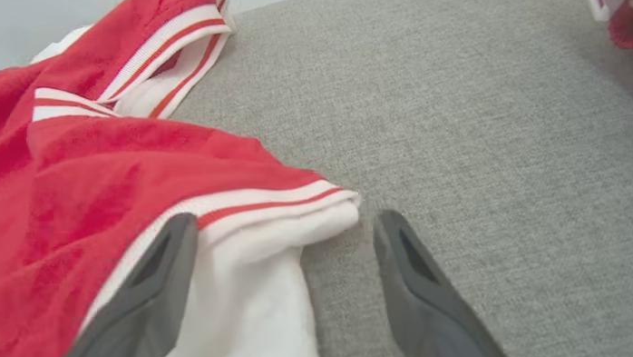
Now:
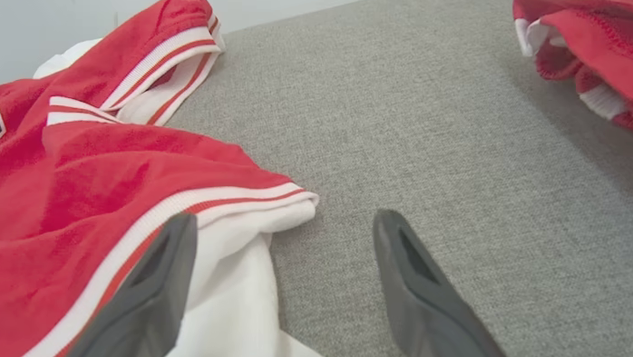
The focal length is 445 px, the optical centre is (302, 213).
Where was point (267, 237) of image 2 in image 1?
[298, 252]
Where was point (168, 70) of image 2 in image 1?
[172, 54]
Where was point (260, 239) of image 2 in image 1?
[290, 255]
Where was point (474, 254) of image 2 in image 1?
[561, 271]
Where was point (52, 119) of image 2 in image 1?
[37, 114]
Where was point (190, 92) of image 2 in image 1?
[198, 78]
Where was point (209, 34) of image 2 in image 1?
[218, 12]
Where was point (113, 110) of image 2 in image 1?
[111, 102]
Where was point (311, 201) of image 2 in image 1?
[351, 202]
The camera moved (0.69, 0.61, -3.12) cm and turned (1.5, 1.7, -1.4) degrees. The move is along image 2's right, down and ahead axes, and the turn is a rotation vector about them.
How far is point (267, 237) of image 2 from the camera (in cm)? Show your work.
Same point in image 1: (298, 252)
Lens distortion: small
Without the rotation = (298, 252) rotated by (-1.5, -1.7, 1.4) degrees = (284, 264)
Parallax in y = 264 - 237 = 27 px
Pixels from centre = 264 - 213 = 51 px
Depth = (focal length * move down - pixels from centre * move ahead) / parallax = (445 * 0.61 - 51 * (-3.12)) / 27 = (271.45 - (-159.12)) / 27 = 430.57 / 27 = 15.9 cm
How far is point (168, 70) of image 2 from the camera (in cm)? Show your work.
Same point in image 1: (172, 54)
Lens distortion: small
Without the rotation = (172, 54) rotated by (-1.5, -1.7, 1.4) degrees = (163, 62)
Parallax in y = 62 - 70 = -8 px, too small to triangulate
Depth by eye ≈ 26.5 cm
